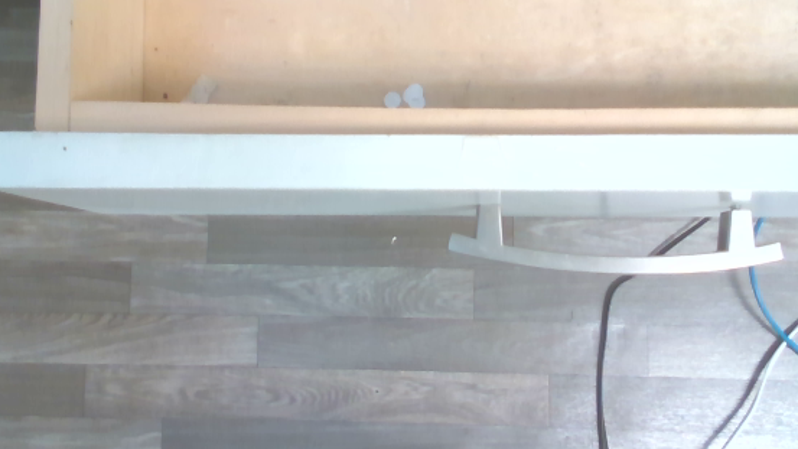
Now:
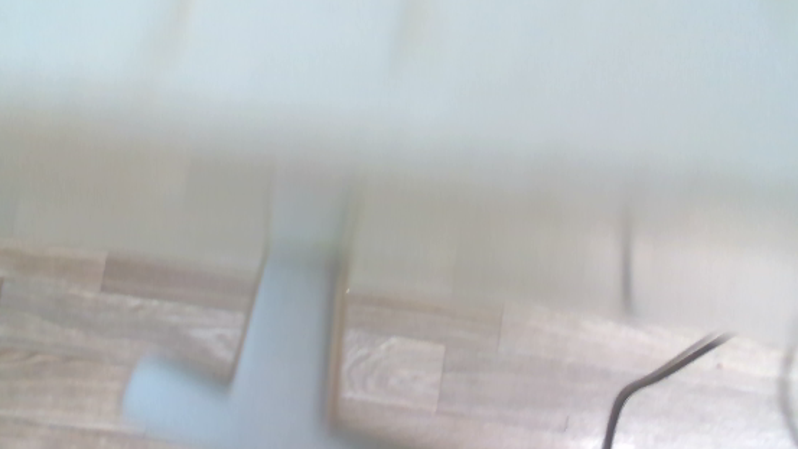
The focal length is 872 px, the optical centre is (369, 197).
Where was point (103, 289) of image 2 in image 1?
[208, 261]
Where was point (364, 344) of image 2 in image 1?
[412, 277]
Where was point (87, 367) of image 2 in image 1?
[206, 320]
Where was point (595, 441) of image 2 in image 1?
[594, 324]
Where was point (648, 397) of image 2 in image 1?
[630, 288]
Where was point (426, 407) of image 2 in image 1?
[465, 317]
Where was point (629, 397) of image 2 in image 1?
[616, 290]
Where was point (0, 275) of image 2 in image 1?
[129, 260]
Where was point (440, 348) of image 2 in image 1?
[470, 272]
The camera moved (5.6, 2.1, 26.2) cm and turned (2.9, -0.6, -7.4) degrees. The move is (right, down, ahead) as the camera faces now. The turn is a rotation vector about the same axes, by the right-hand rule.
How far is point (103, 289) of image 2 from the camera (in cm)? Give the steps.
In image 1: (208, 261)
Lens distortion: small
Without the rotation = (208, 261) rotated by (-2.9, 0.6, 7.4) degrees = (207, 284)
Shift in x = 207 - 103 = 104 px
Pixels from centre = 207 - 369 = -162 px
Depth = (focal length × move right - pixels from centre × move ahead) / shift = (872 × 5.6 - (-162) × 26.2) / 104 = (4883.2 - (-4244.4)) / 104 = 9127.6 / 104 = 87.8 cm
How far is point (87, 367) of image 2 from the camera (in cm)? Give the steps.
In image 1: (206, 320)
Lens distortion: small
Without the rotation = (206, 320) rotated by (-2.9, 0.6, 7.4) degrees = (197, 343)
Shift in x = 197 - 87 = 110 px
Pixels from centre = 197 - 369 = -172 px
Depth = (focal length × move right - pixels from centre × move ahead) / shift = (872 × 5.6 - (-172) × 26.2) / 110 = (4883.2 - (-4506.4)) / 110 = 9389.6 / 110 = 85.4 cm
